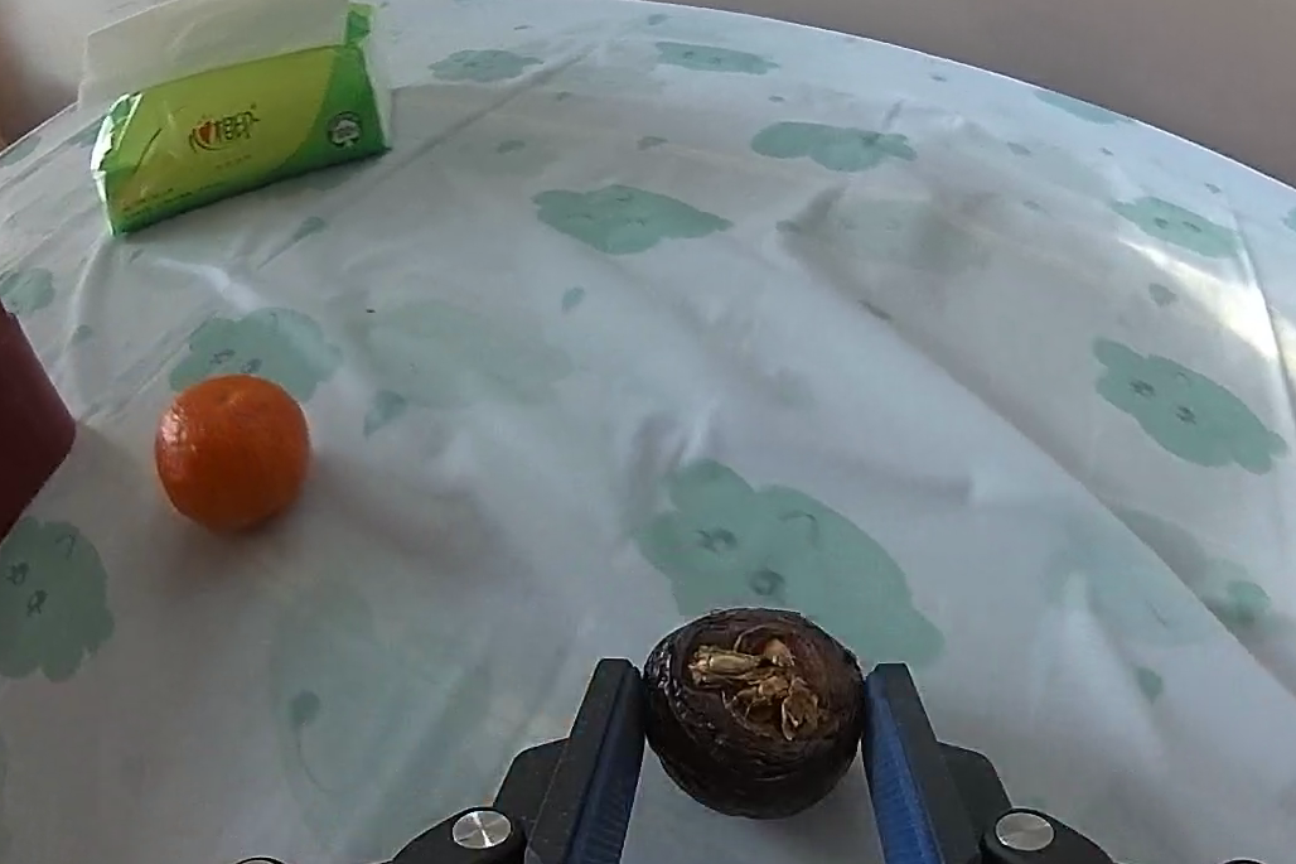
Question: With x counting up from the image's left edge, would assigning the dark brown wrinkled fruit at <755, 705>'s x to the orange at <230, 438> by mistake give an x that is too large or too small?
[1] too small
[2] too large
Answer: [2]

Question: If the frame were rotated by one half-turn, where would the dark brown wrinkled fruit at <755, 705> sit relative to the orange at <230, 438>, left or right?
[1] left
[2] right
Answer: [1]

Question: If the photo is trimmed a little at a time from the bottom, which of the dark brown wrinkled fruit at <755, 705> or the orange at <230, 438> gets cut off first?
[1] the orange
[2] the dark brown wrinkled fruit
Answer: [2]

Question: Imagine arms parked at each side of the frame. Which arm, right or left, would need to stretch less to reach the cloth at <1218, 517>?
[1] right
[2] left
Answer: [1]

